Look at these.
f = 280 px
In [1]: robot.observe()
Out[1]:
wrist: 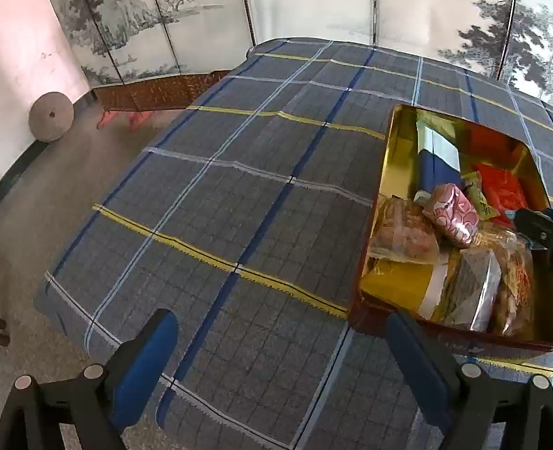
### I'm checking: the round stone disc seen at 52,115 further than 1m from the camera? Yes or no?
yes

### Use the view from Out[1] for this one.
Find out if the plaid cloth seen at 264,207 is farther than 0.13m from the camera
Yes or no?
yes

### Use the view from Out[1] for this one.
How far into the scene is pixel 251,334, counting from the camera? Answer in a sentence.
From the look of it, pixel 251,334 is 0.198m from the camera.

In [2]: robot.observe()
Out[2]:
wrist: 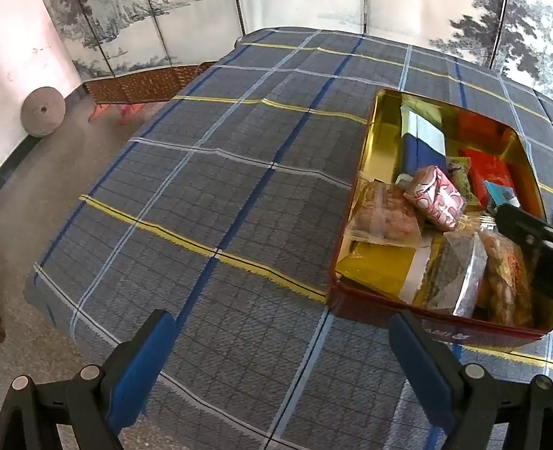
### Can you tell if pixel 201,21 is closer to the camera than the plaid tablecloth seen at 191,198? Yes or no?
no

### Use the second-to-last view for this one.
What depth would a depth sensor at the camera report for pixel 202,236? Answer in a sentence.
From where the picture was taken, pixel 202,236 is about 0.259m away.

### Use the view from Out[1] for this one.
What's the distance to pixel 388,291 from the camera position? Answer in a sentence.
Pixel 388,291 appears at a camera distance of 0.176m.

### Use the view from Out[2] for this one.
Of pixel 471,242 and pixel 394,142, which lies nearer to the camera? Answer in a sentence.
Of pixel 394,142 and pixel 471,242, the one nearer the lens is pixel 471,242.

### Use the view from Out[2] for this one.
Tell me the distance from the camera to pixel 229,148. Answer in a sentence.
The range from the camera to pixel 229,148 is 0.309m.

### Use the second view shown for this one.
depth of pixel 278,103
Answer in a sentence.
In camera coordinates, pixel 278,103 has a depth of 0.354m.

